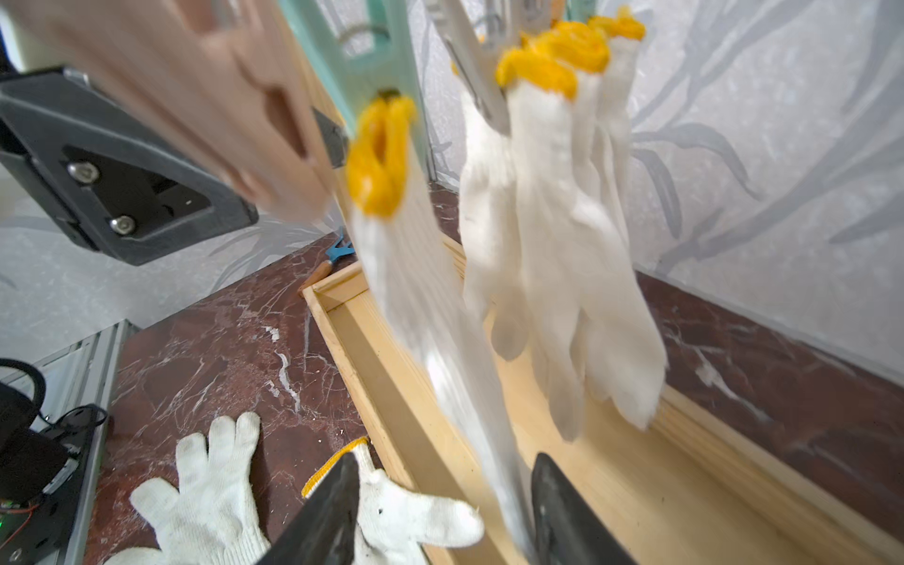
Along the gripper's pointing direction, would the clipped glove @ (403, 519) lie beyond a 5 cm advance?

Yes.

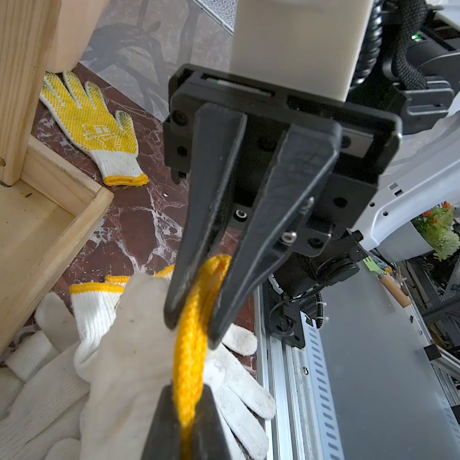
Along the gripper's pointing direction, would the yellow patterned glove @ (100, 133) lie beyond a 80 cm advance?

No.

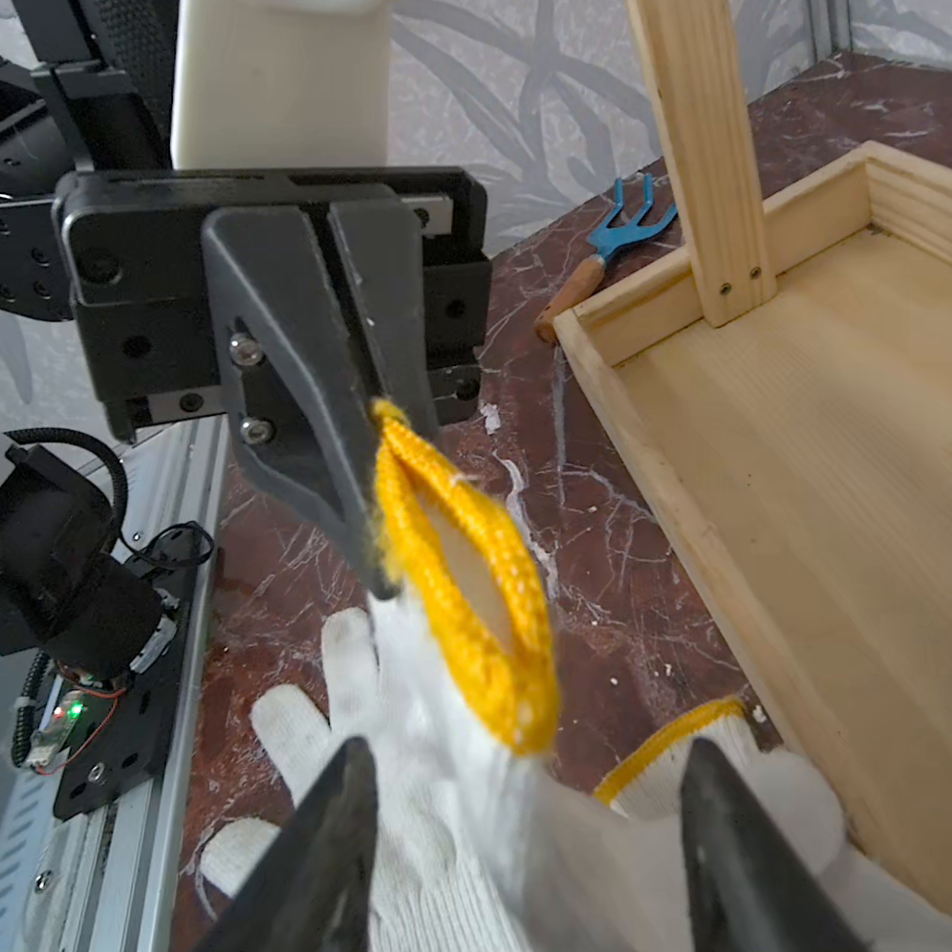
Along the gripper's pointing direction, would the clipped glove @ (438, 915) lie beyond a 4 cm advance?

Yes.

